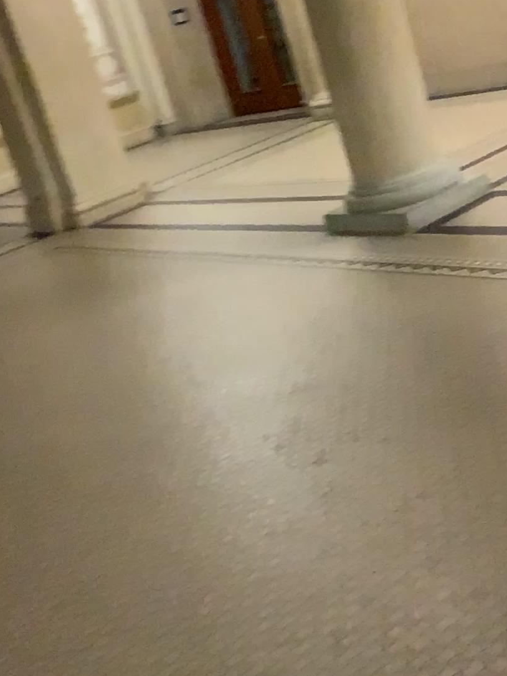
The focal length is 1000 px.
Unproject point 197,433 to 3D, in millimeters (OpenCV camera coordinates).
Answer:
(-203, 350, 3713)

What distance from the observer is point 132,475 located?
3.52 metres

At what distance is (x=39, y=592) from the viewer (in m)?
2.95

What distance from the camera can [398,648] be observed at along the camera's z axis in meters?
2.25

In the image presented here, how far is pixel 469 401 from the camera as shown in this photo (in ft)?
10.8

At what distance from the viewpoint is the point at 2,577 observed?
3.10 m

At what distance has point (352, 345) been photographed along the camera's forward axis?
4.11 m

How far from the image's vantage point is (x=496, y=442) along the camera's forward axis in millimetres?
2984

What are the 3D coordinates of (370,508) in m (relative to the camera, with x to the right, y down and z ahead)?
(0.33, 0.48, 2.85)

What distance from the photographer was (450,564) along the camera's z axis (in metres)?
2.49

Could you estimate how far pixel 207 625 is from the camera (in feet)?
8.37

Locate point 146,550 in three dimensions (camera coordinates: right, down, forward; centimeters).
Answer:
(-31, 62, 300)
